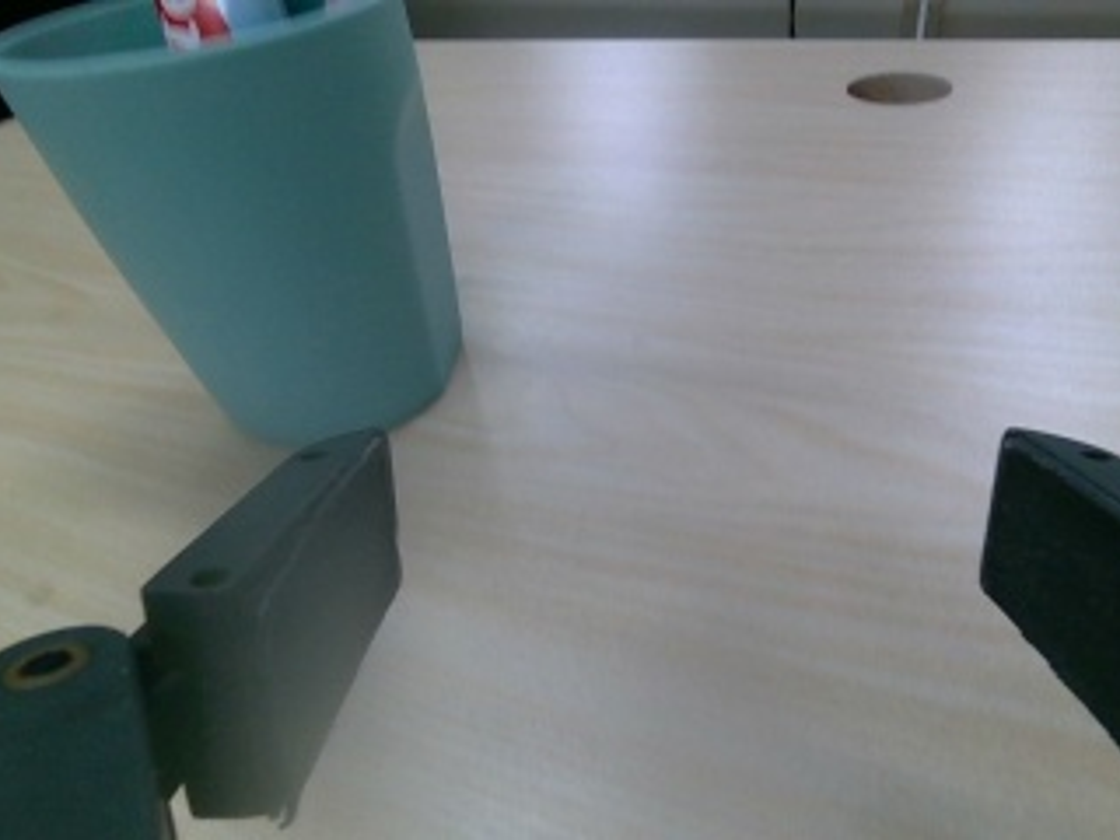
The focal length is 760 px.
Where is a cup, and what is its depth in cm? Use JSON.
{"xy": [239, 159], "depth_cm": 15.3}
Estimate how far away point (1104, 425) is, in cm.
18.2
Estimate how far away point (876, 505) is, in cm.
17.0
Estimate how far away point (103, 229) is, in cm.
16.7
